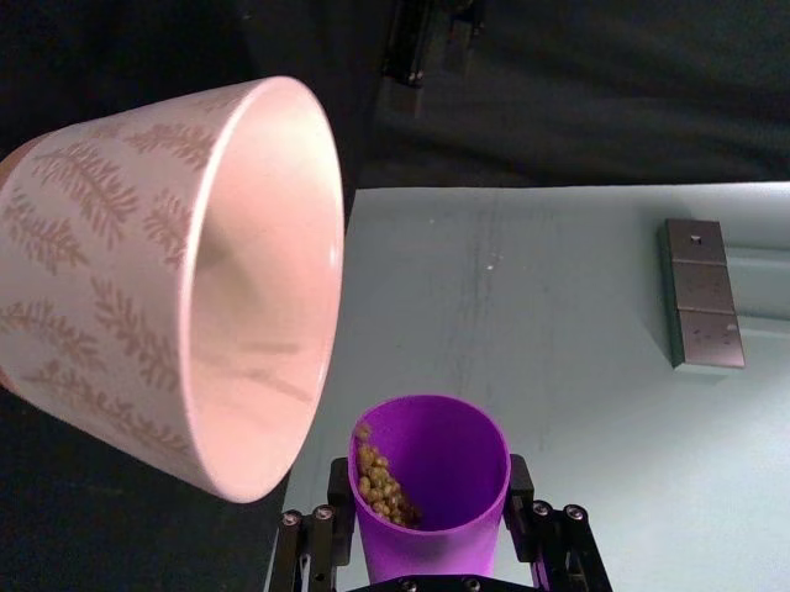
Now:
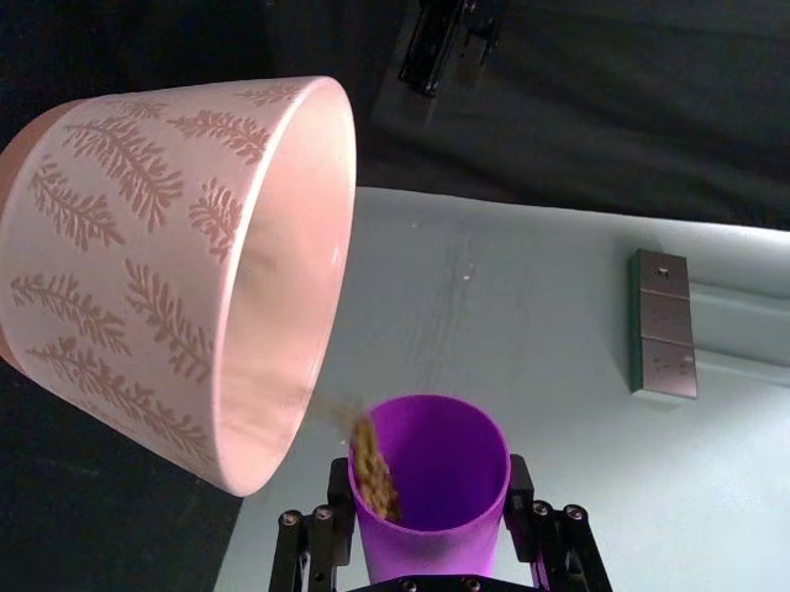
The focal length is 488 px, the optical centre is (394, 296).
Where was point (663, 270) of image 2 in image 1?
[695, 238]
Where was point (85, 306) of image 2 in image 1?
[62, 328]
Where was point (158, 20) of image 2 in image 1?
[128, 46]
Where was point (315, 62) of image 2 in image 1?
[301, 68]
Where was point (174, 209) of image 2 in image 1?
[130, 223]
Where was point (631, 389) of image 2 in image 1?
[672, 364]
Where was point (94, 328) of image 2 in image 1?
[72, 349]
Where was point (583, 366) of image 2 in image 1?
[619, 346]
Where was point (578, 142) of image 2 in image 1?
[590, 117]
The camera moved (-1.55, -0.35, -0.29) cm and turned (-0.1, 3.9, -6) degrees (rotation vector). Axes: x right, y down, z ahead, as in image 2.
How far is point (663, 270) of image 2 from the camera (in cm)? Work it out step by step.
Match in image 1: (695, 238)
Lens distortion: small
With the camera's turn undone = (695, 238) rotated by (0.1, -3.9, 6) degrees = (655, 268)
Disparity in x = 655 − 663 = -8 px, too small to triangulate
Estimated depth ≈ 84.5 cm
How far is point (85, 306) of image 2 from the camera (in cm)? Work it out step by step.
Match in image 1: (62, 328)
Lens distortion: small
With the camera's turn undone = (62, 328) rotated by (0.1, -3.9, 6) degrees = (9, 290)
Disparity in x = 9 − 85 = -76 px
Pixels from centre = 9 − 394 = -385 px
Depth = (focal length × move right − pixels from centre × move ahead) / disparity = (488 × (-1.55) − (-385) × (-0.29)) / (-76) = (-756.4 − 111.65) / (-76) = -868.05 / (-76) = 11.4 cm
